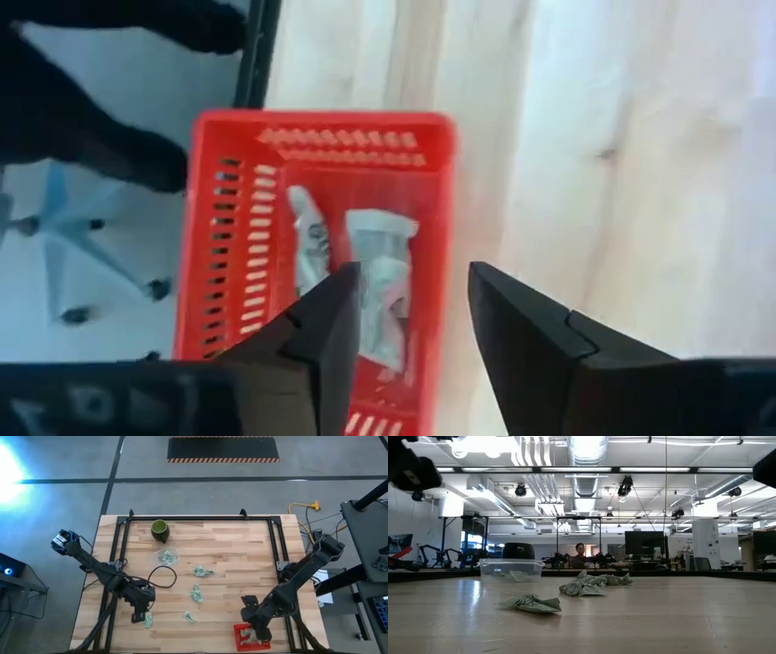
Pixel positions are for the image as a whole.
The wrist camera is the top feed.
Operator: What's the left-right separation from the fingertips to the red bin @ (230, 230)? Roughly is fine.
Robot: left 8 cm
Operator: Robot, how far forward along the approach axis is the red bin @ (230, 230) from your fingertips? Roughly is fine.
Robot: 8 cm
